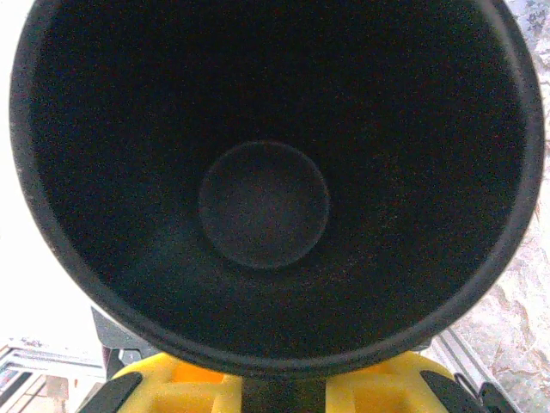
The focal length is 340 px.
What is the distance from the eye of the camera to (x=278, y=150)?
5.05 inches

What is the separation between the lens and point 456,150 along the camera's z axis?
0.071 m

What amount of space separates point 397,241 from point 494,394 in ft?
1.902

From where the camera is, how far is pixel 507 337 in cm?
48.9

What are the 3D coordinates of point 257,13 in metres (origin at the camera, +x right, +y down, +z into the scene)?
(-0.005, -0.047, 0.081)

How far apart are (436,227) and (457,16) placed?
0.133 feet

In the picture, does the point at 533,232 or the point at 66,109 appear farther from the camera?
the point at 533,232

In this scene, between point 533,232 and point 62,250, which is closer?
point 62,250

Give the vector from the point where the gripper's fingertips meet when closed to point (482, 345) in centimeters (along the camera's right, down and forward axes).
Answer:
(33.4, 18.9, 44.5)

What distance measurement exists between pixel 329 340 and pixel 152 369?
0.113 ft

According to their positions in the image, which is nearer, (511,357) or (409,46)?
(409,46)

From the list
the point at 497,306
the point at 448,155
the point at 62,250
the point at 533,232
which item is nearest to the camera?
the point at 62,250

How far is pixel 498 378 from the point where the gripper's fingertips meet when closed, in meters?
0.564

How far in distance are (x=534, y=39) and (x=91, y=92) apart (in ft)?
2.257

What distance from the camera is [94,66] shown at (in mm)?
66

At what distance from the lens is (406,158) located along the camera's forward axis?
8.7 cm

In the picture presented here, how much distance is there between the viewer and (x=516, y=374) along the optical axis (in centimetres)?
46.3

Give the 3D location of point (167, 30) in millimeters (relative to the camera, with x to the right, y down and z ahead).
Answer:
(-25, -40, 76)

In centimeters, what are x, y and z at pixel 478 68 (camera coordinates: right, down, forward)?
(3.8, -2.6, 6.3)

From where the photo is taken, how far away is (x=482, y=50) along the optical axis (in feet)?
0.200

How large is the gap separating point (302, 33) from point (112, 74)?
4.8cm

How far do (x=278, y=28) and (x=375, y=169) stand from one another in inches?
1.86

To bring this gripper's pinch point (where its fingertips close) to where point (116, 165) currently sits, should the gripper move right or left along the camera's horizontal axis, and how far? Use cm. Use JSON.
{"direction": "left", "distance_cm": 3.7}

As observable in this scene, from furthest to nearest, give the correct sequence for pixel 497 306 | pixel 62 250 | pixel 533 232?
pixel 497 306 → pixel 533 232 → pixel 62 250

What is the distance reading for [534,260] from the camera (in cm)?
46.1

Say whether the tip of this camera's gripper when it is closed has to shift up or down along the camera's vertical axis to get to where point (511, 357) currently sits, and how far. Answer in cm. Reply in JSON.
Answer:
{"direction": "down", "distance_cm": 18.0}

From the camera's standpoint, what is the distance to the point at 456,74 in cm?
6.7
